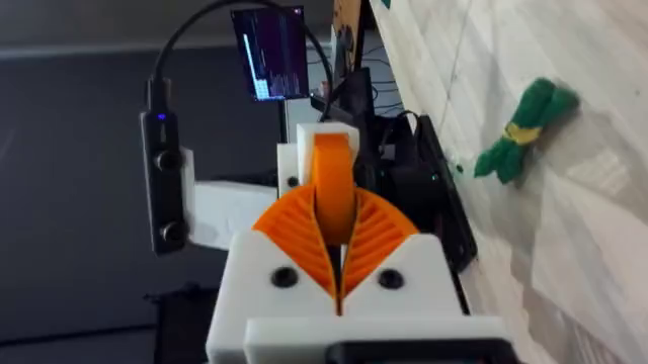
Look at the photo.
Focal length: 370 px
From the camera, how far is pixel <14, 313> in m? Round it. 2.1 m
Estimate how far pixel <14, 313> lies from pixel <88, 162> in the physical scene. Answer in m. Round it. 1.1 m
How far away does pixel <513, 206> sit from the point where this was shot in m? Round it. 0.3 m
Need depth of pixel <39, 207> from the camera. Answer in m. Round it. 2.5 m
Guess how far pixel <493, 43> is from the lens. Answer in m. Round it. 0.3 m
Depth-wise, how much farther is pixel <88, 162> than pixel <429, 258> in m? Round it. 2.7 m
